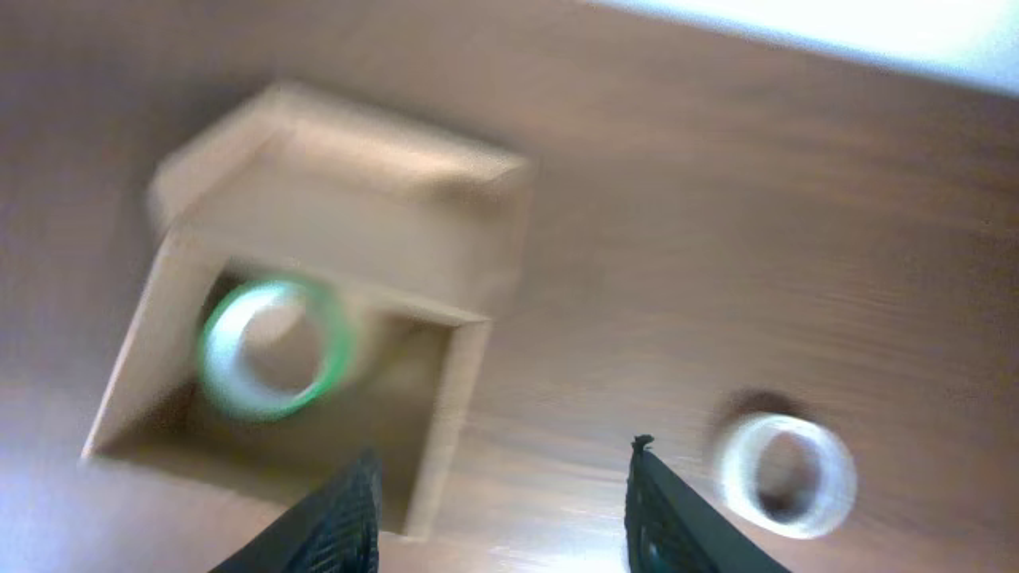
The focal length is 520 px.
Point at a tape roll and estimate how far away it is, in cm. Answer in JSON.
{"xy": [825, 503], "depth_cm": 42.1}
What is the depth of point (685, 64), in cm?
44.1
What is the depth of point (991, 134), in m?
0.470
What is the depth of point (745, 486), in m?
0.415
